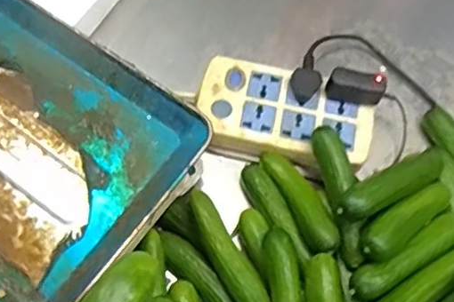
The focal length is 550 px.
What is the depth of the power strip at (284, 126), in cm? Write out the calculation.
Opposite edges: (195, 98), (372, 135)
Real size ≈ 19.4 cm
Size in the image = √((372 − 195)² + (135 − 98)²) = 181 px
Depth = focal length × real size / size in the image = 550 × 19.4 / 181 = 59.0 cm
